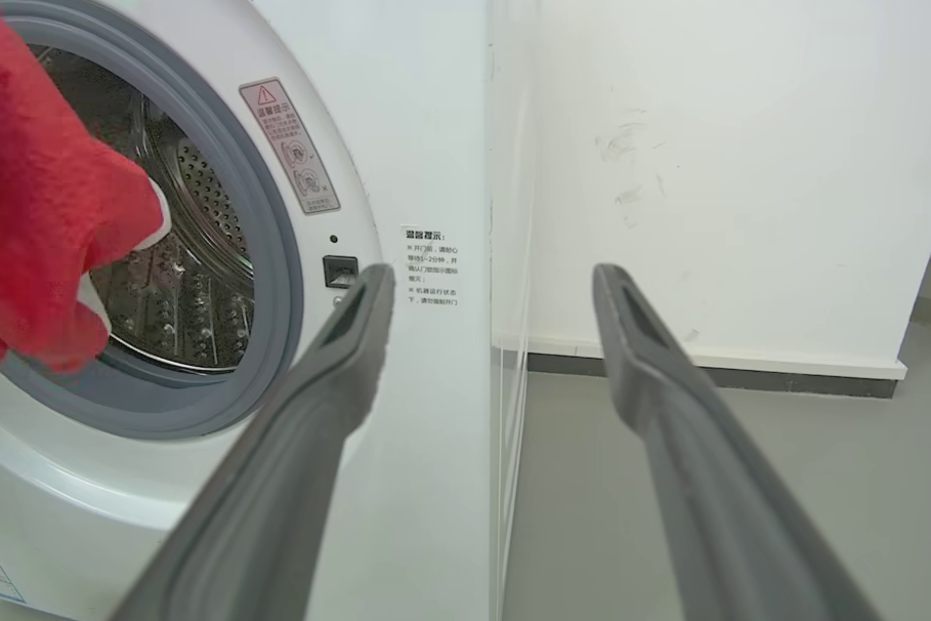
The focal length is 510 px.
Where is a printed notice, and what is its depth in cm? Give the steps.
Location: (431, 252)
Endpoints: (431, 230), (435, 306)
Apparent span = sqrt((435 - 431)^2 + (306 - 230)^2) = 76 px
Real span: about 4.7 cm
Depth = focal length * real span / apparent span = 510 * 4.7 / 76 = 31.5 cm
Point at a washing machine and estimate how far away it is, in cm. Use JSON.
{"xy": [277, 32], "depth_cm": 25.8}
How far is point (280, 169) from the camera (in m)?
0.308
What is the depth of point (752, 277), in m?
0.883
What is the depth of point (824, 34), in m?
0.736
